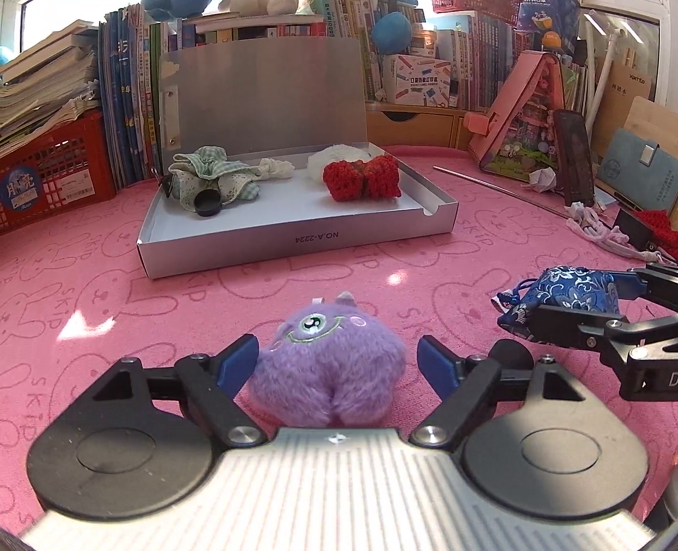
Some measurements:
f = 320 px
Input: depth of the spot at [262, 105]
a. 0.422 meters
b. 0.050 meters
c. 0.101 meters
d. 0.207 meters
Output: a. 0.422 meters
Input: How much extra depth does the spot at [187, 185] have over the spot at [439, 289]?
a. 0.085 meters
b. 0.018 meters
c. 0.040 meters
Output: a. 0.085 meters
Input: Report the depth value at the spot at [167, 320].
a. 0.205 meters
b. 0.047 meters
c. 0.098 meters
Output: a. 0.205 meters
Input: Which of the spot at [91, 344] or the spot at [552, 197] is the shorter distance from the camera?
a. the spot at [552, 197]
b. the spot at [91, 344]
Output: b. the spot at [91, 344]
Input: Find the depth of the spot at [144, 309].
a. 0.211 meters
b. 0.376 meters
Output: a. 0.211 meters
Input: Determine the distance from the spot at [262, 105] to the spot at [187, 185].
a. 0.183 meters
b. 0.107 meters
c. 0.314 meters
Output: a. 0.183 meters
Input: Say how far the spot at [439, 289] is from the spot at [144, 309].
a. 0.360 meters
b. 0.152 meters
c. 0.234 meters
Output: c. 0.234 meters
